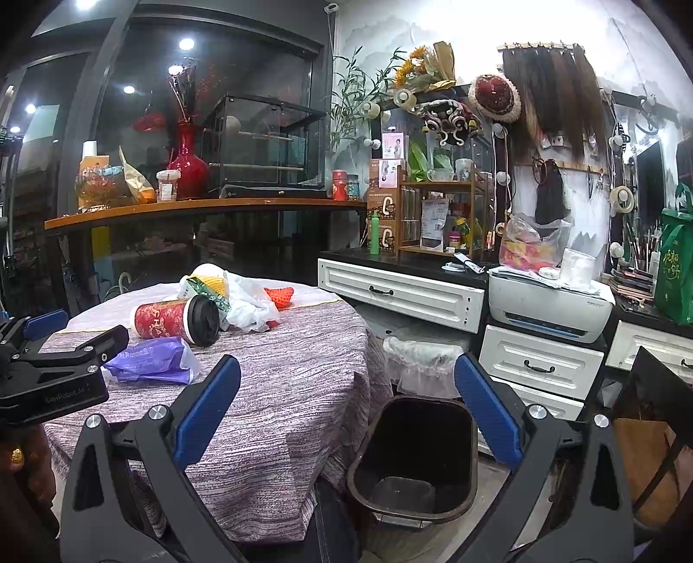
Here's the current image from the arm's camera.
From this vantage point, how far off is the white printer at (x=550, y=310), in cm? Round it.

approx. 57 centimetres

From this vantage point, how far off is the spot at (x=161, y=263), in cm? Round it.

approx. 149 centimetres

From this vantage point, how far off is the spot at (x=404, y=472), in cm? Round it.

approx. 57 centimetres

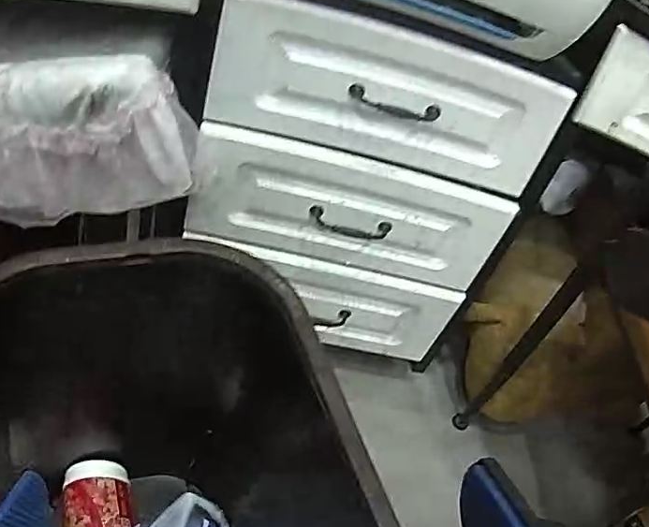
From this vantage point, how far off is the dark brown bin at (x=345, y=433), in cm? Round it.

approx. 29 centimetres

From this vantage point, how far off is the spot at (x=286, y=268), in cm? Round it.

approx. 82 centimetres

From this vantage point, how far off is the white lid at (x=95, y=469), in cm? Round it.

approx. 45 centimetres

